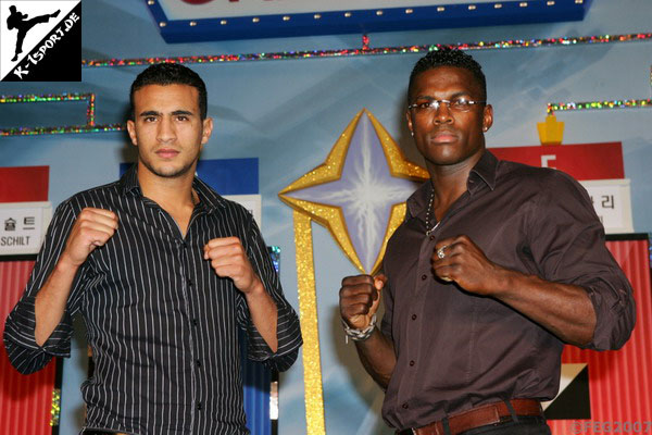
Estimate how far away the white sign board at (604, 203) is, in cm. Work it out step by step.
Opposite edges: (607, 179), (607, 234)
Real span ≈ 21.8 cm
Apparent span = 234 − 179 = 55 px
Focal length ≈ 810 px
Distance = focal length × real span ÷ apparent span = 810 × 21.8 ÷ 55 = 321.1 cm
